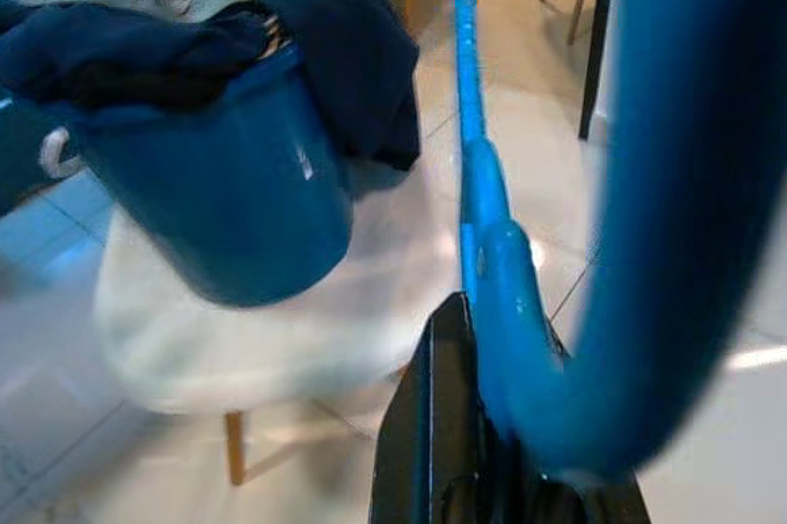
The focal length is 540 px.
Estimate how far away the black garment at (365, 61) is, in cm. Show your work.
Actual span ≈ 9.6 cm
Edges: (311, 90), (409, 38)
Span in the image = sqrt((409 - 311)^2 + (90 - 38)^2) = 111 px
Distance from the camera = focal length * actual span / span in the image = 540 * 9.6 / 111 = 46.7 cm
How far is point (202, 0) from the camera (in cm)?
40.5
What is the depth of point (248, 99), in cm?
40.8
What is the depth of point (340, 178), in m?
0.579
